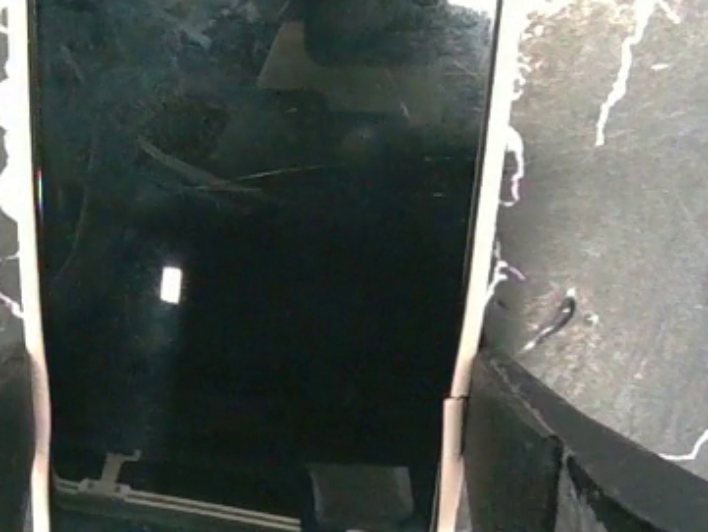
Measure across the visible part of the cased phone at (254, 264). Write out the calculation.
True size ≈ 7.5 cm
Endpoints: (19, 246), (485, 283)
Apparent size = √((485 − 19)² + (283 − 246)²) = 467 px
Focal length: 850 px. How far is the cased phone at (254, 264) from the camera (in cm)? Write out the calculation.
Depth = focal length × true size ÷ apparent size = 850 × 7.5 ÷ 467 = 13.7 cm
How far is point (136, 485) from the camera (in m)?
0.150
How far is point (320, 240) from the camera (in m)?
0.134
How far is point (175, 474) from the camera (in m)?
0.149
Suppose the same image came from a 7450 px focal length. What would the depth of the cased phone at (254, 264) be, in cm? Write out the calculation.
Depth = focal length × true size ÷ apparent size = 7450 × 7.5 ÷ 467 = 119.6 cm
